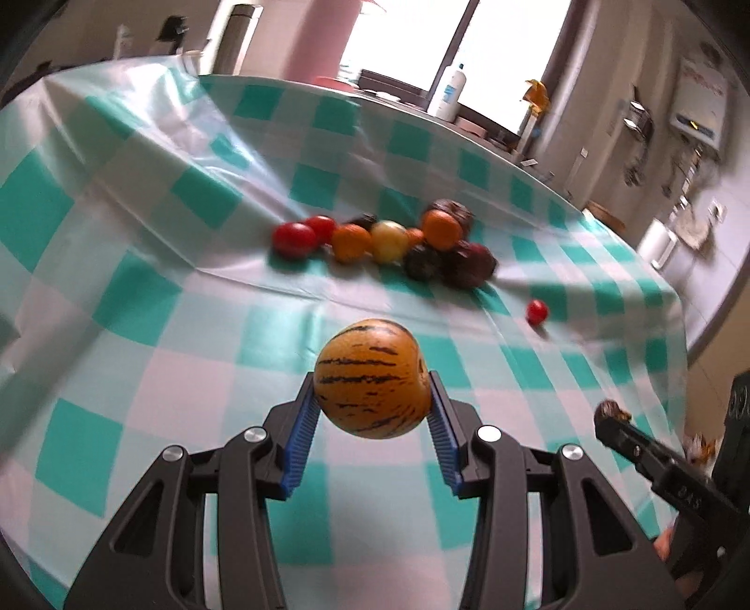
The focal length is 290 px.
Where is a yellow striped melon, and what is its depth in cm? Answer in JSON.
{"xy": [371, 376], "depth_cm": 9.2}
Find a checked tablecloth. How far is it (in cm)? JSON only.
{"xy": [197, 329], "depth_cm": 16.7}
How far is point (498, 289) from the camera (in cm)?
36.9
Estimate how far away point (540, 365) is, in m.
0.27
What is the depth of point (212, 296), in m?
0.19
